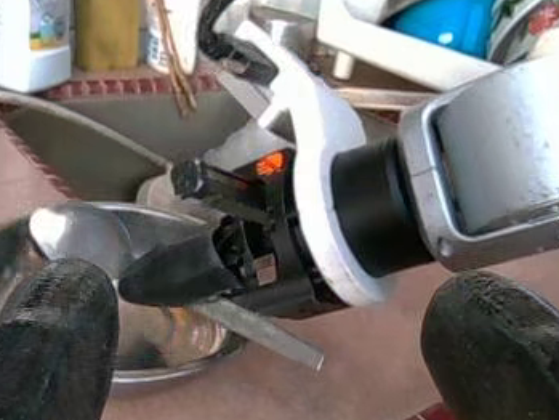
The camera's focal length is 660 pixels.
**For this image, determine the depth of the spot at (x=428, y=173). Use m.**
~0.211 m

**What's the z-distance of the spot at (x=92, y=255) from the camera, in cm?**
~32.0 cm

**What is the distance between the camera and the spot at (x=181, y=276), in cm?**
~26.6 cm

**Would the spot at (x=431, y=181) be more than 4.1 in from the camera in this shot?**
Yes

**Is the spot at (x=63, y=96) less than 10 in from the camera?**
No

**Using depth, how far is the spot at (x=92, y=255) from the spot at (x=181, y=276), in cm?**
~7.7 cm

